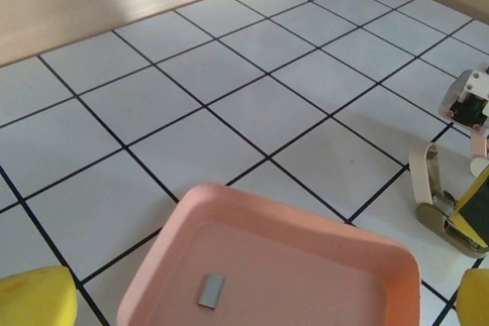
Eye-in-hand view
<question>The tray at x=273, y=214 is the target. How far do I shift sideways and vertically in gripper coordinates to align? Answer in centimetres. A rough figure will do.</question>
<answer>Right 1 cm, then down 12 cm.</answer>
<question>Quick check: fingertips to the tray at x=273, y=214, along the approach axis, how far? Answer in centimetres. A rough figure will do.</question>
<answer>Approximately 19 cm.</answer>
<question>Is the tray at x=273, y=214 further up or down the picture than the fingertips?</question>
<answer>Up.</answer>
